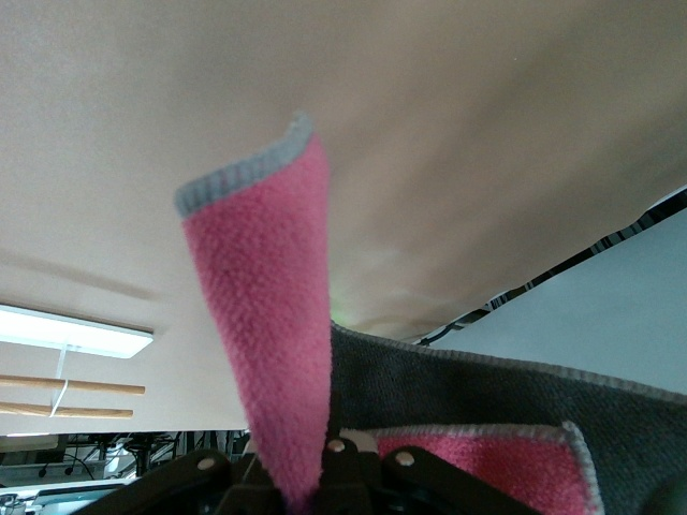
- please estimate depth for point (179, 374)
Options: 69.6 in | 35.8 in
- 35.8 in
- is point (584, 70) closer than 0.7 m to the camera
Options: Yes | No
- Yes
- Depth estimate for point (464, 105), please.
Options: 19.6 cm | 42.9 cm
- 42.9 cm
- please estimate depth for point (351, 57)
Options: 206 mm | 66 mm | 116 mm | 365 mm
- 365 mm
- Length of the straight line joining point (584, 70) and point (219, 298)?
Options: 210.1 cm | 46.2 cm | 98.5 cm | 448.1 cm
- 46.2 cm
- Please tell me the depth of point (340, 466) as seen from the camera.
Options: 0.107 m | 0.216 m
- 0.107 m
